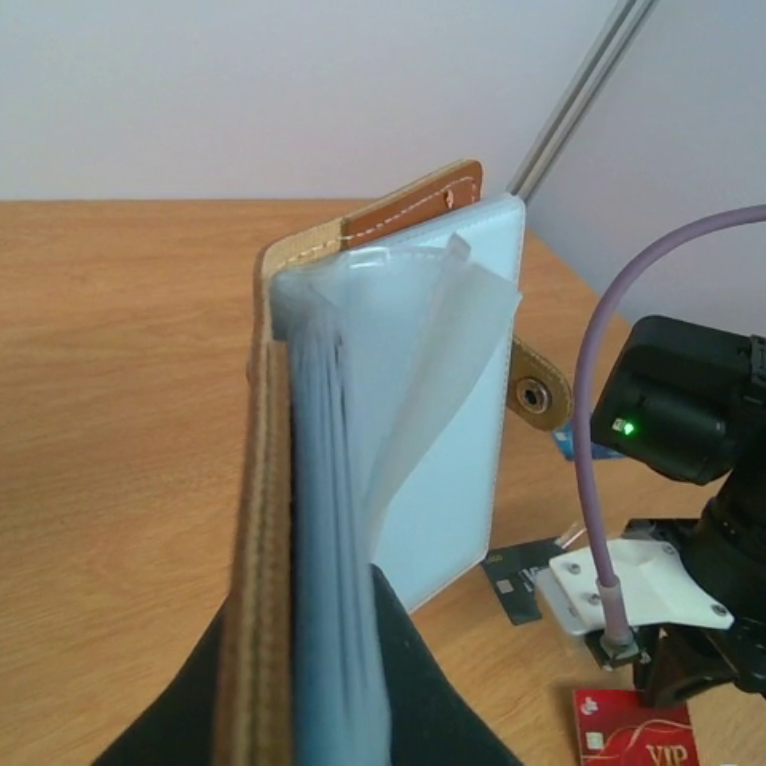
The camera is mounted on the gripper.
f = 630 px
Shove the leather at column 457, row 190 toward the red card at column 623, row 733: does it go left or right in this picture?

Right

If this image were spun half a turn, would the gripper appear left of the red card at column 623, row 733?

No

